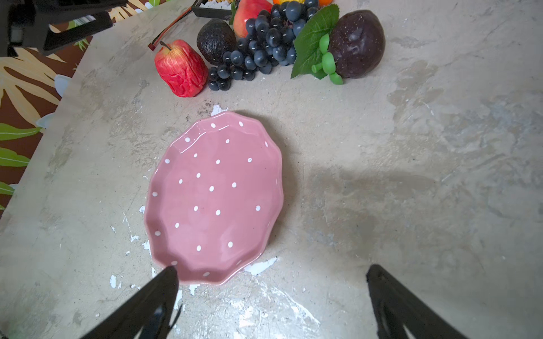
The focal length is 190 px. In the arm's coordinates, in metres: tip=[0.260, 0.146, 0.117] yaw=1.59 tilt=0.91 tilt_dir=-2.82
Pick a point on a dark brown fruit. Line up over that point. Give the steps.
Dark brown fruit: pixel (357, 36)
Going straight down, the gripper lands at: (310, 266)
Offset right in the image: about 0.070 m
Offset up in the image: about 0.194 m
Image right, in the arm's axes = (cos(yaw), sin(yaw)) = (cos(1.59), sin(1.59)) = (-0.019, 1.000)
Image up, in the arm's axes = (-sin(yaw), cos(yaw)) = (-1.000, -0.019)
Move = offset right * image right + offset up * image up = 0.070 * (-0.019, 1.000) + 0.194 * (-1.000, -0.019) = (-0.195, 0.066) m
Target = tip + move = (0.260, 0.146) + (-0.195, 0.066) = (0.065, 0.212) m
Distance to move = sqrt((-0.195)^2 + 0.066^2) = 0.206 m
Lined up already (within 0.02 m)? 0.206 >= 0.02, so no
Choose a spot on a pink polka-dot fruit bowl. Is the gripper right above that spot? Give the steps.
Pink polka-dot fruit bowl: pixel (213, 206)
Going straight down, the gripper lands at: (310, 266)
Offset right in the image: about -0.113 m
Offset up in the image: about 0.060 m
Image right, in the arm's axes = (cos(yaw), sin(yaw)) = (cos(1.59), sin(1.59)) = (-0.019, 1.000)
Image up, in the arm's axes = (-sin(yaw), cos(yaw)) = (-1.000, -0.019)
Move = offset right * image right + offset up * image up = -0.113 * (-0.019, 1.000) + 0.060 * (-1.000, -0.019) = (-0.058, -0.114) m
Target = tip + move = (0.260, 0.146) + (-0.058, -0.114) = (0.202, 0.032) m
Distance to move = sqrt((-0.058)^2 + (-0.114)^2) = 0.128 m
Lined up (within 0.02 m)? 0.128 >= 0.02, so no
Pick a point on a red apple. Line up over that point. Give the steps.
Red apple: pixel (180, 64)
Going straight down, the gripper lands at: (310, 266)
Offset right in the image: about -0.157 m
Offset up in the image: about 0.243 m
Image right, in the arm's axes = (cos(yaw), sin(yaw)) = (cos(1.59), sin(1.59)) = (-0.019, 1.000)
Image up, in the arm's axes = (-sin(yaw), cos(yaw)) = (-1.000, -0.019)
Move = offset right * image right + offset up * image up = -0.157 * (-0.019, 1.000) + 0.243 * (-1.000, -0.019) = (-0.240, -0.162) m
Target = tip + move = (0.260, 0.146) + (-0.240, -0.162) = (0.020, -0.016) m
Distance to move = sqrt((-0.240)^2 + (-0.162)^2) = 0.290 m
Lined up already (within 0.02 m)? 0.290 >= 0.02, so no
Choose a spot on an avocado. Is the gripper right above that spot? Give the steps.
Avocado: pixel (215, 40)
Going straight down, the gripper lands at: (310, 266)
Offset right in the image: about -0.107 m
Offset up in the image: about 0.275 m
Image right, in the arm's axes = (cos(yaw), sin(yaw)) = (cos(1.59), sin(1.59)) = (-0.019, 1.000)
Image up, in the arm's axes = (-sin(yaw), cos(yaw)) = (-1.000, -0.019)
Move = offset right * image right + offset up * image up = -0.107 * (-0.019, 1.000) + 0.275 * (-1.000, -0.019) = (-0.273, -0.112) m
Target = tip + move = (0.260, 0.146) + (-0.273, -0.112) = (-0.013, 0.034) m
Distance to move = sqrt((-0.273)^2 + (-0.112)^2) = 0.295 m
Lined up (within 0.02 m)? 0.295 >= 0.02, so no
